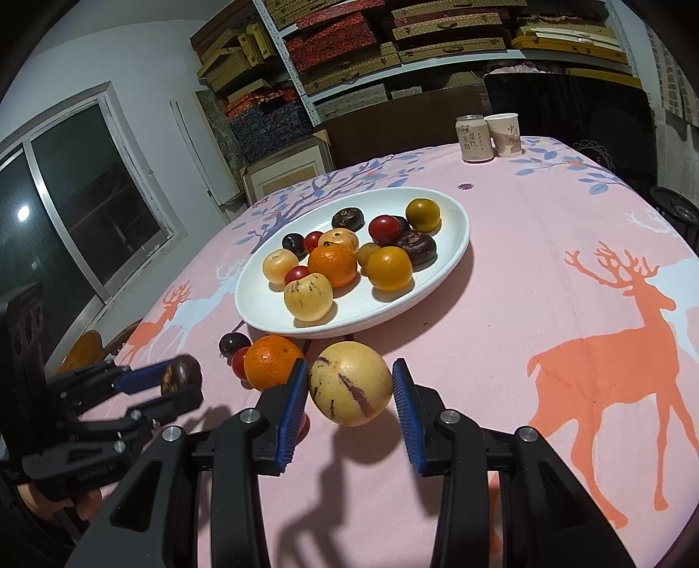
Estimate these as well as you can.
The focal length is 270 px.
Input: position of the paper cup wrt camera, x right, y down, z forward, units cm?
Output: (27.9, -31.5, 36.3)
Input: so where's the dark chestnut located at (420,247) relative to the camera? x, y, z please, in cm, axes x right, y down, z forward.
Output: (6.1, -4.5, 22.9)
